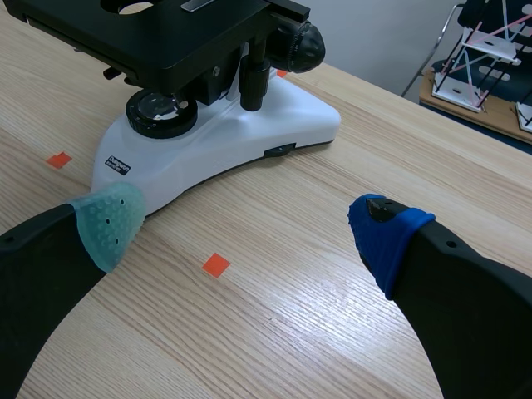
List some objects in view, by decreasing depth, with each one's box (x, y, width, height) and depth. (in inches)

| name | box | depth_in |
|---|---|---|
| orange tape square | [47, 152, 25, 17] | 13.9 |
| orange tape square | [203, 254, 27, 24] | 12.2 |

